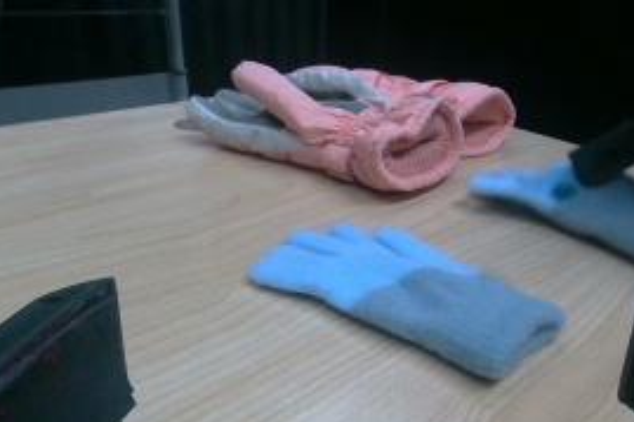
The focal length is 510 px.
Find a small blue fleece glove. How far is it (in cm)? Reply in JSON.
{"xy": [382, 277], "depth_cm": 22.7}
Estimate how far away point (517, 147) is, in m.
0.447
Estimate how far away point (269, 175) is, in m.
0.362
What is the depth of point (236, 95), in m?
0.418
